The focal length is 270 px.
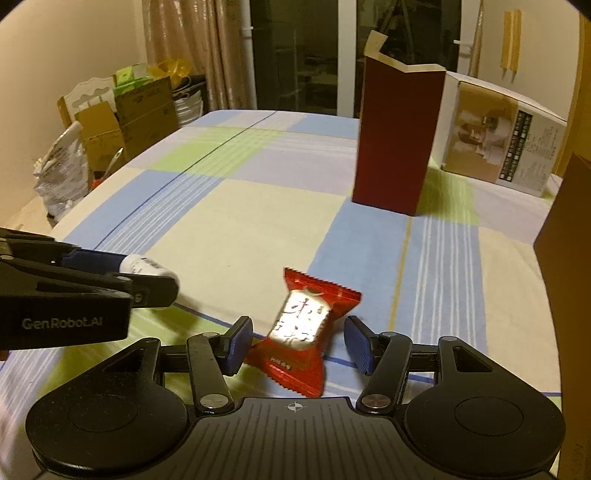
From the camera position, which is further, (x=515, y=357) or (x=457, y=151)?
(x=457, y=151)

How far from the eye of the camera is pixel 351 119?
470mm

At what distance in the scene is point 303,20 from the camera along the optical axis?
1.173 meters

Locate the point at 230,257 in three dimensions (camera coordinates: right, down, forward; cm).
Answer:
(-5.3, 0.2, 22.3)

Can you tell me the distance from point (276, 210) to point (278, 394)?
7.07 inches

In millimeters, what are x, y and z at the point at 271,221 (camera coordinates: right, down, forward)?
(-22, -31, 255)

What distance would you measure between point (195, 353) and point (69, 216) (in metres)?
0.361

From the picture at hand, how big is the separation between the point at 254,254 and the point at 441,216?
192mm

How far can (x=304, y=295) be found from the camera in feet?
0.464

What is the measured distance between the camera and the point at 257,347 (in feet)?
0.430

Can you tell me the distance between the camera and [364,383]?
145mm

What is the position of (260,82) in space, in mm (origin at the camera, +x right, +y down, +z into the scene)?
(-217, -1085, 1480)

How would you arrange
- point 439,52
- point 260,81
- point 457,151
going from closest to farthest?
1. point 457,151
2. point 439,52
3. point 260,81

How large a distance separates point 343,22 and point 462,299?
1.478 metres

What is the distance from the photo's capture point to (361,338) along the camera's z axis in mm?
110

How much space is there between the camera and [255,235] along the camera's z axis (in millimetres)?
241

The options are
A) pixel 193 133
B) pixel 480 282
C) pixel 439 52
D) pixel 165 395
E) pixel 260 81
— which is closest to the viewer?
pixel 165 395

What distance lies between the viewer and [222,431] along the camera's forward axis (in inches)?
1.83

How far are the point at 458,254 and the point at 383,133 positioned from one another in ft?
0.409

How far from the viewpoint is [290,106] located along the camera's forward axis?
1615 mm

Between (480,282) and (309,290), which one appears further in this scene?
(480,282)

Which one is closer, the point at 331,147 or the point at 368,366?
the point at 368,366

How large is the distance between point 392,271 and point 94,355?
0.237 meters
